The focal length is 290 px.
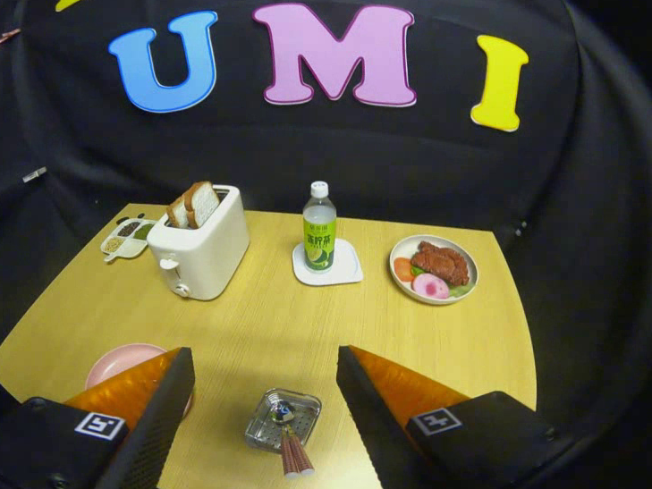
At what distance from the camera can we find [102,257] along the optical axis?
0.613 metres

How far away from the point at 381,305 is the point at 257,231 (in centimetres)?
36.9

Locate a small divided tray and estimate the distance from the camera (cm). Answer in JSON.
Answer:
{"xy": [123, 236], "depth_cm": 66.1}

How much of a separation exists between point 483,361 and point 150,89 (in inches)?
38.15

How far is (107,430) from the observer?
0.168 feet

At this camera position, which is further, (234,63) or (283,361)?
(234,63)

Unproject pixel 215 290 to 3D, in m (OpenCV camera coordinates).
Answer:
(-0.205, 0.100, 0.516)

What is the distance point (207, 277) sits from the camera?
48.8cm

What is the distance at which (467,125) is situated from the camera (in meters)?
0.562

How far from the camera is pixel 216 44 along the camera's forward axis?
1.490 feet

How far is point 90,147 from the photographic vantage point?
2.153 feet

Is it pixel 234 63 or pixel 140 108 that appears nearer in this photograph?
pixel 234 63

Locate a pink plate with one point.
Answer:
(122, 364)

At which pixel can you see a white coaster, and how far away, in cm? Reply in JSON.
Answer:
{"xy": [345, 268], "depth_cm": 59.5}

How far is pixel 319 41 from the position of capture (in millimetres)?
454

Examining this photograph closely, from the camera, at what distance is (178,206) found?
479mm

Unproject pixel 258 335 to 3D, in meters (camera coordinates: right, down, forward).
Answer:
(-0.110, 0.179, 0.467)

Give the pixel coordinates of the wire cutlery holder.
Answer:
(283, 420)

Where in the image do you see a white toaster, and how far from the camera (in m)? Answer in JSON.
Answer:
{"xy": [201, 248], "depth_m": 0.445}

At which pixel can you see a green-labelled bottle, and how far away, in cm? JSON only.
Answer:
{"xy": [318, 228], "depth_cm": 50.2}

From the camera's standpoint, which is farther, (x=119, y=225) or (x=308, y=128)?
(x=119, y=225)

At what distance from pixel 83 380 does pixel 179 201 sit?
438 mm

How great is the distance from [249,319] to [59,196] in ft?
3.041
